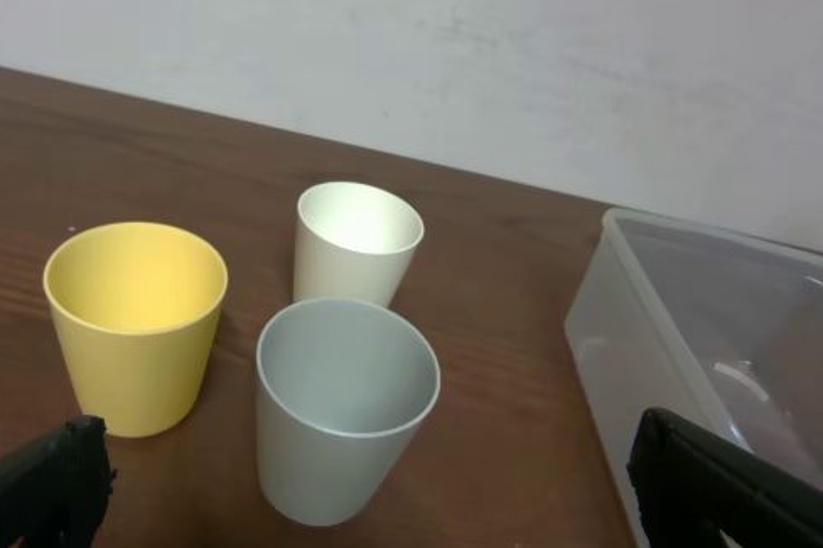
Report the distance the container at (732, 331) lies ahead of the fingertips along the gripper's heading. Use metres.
0.270 metres
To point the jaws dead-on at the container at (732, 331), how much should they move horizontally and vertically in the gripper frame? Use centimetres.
Right by 28.1 centimetres, down by 16.5 centimetres
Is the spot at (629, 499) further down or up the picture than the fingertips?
Down
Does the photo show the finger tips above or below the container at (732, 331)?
Below
